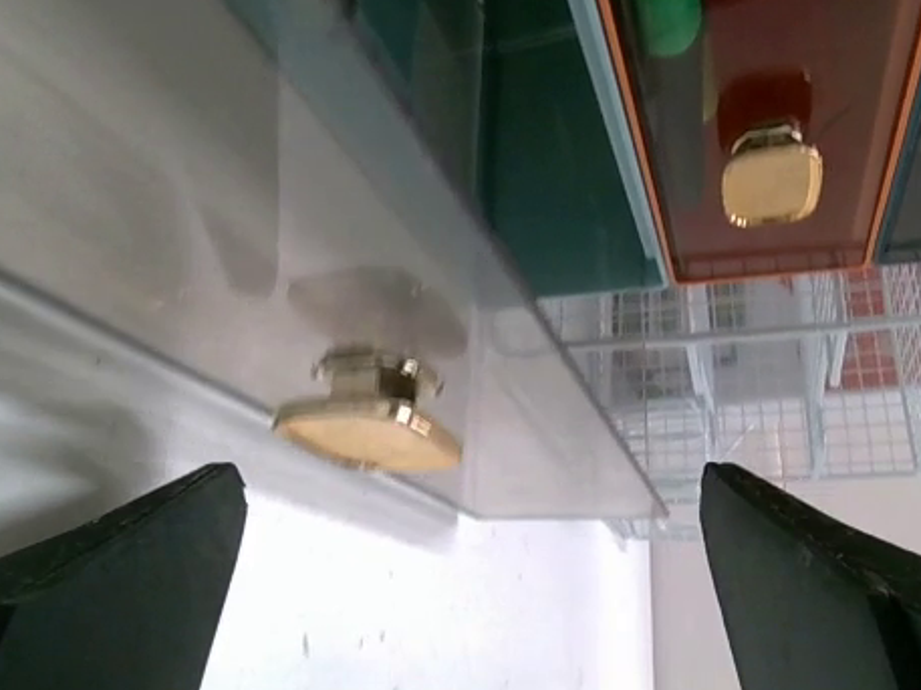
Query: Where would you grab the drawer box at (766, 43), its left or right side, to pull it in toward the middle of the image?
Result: Left.
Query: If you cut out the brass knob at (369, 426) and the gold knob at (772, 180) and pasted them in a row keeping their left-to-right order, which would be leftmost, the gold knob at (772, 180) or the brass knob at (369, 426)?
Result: The brass knob.
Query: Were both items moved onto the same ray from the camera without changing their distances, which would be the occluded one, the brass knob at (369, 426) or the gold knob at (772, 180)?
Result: The gold knob.
